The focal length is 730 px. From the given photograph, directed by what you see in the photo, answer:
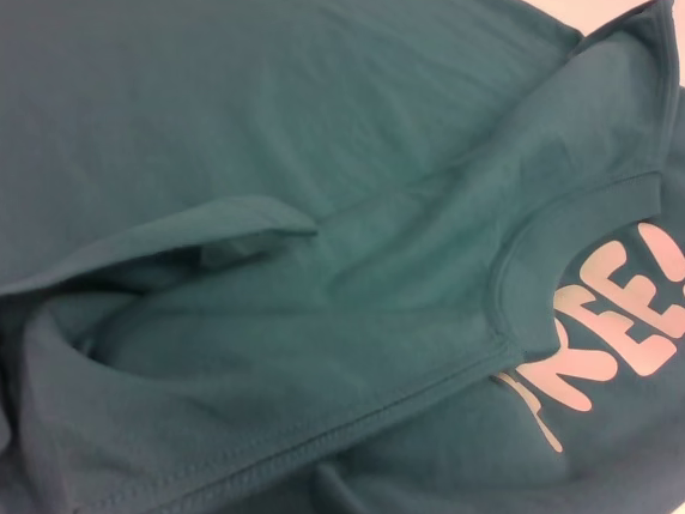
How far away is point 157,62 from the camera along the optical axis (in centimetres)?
37.7

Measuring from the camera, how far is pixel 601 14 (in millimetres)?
597

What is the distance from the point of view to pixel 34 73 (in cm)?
35.4

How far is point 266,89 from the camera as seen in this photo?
0.380m

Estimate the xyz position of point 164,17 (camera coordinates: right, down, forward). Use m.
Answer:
(-0.098, -0.132, 0.402)

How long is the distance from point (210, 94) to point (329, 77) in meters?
0.068

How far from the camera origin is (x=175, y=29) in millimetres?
397

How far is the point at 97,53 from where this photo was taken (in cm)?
37.2

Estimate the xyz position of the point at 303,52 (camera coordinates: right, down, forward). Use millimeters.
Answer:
(-22, -115, 409)

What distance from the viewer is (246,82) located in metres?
0.381

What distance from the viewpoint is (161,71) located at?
0.374m

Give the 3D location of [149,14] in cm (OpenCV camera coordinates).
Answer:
(-10.6, -13.3, 40.0)

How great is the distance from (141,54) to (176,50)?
18 mm

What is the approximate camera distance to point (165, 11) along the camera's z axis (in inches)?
15.97
